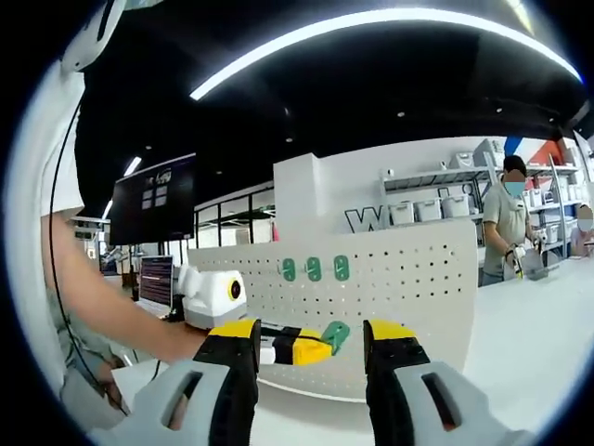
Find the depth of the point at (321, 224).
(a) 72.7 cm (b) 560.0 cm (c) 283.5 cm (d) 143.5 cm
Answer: c
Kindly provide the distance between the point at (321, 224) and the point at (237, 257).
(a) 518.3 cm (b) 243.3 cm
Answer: b
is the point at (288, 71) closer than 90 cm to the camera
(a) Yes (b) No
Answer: b
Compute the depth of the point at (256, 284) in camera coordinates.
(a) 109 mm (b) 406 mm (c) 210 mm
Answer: b
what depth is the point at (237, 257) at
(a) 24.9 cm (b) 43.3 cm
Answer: b
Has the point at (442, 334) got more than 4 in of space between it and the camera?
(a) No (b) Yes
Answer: b
